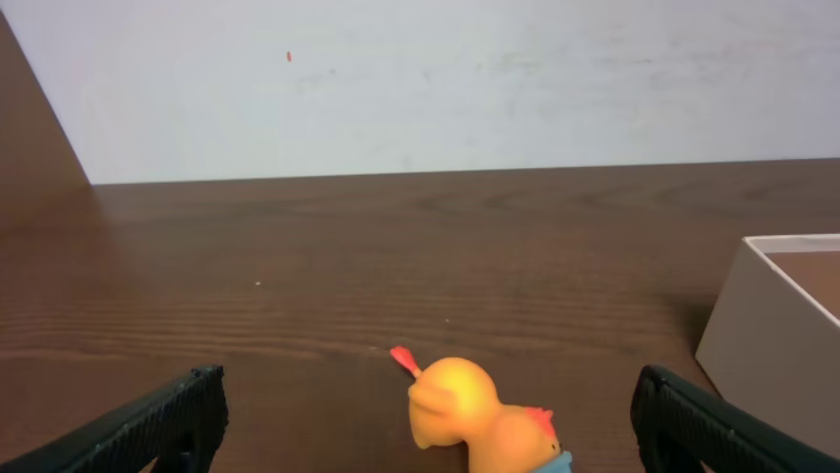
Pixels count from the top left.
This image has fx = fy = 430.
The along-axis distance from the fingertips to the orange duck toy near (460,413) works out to 0.093 metres.
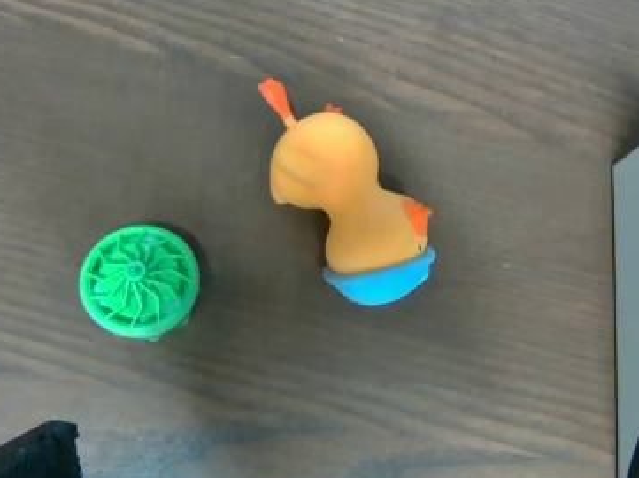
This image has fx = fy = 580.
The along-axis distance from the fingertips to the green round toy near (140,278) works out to 0.151 metres.
